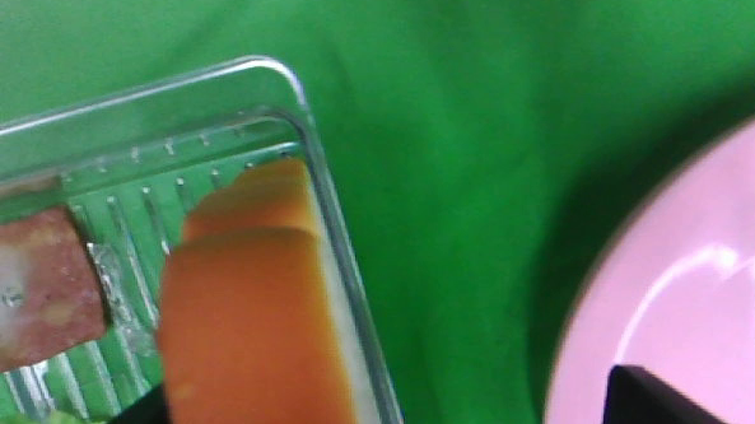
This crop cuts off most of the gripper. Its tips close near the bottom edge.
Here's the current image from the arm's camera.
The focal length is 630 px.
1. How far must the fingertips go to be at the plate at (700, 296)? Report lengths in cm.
Around 11.6 cm
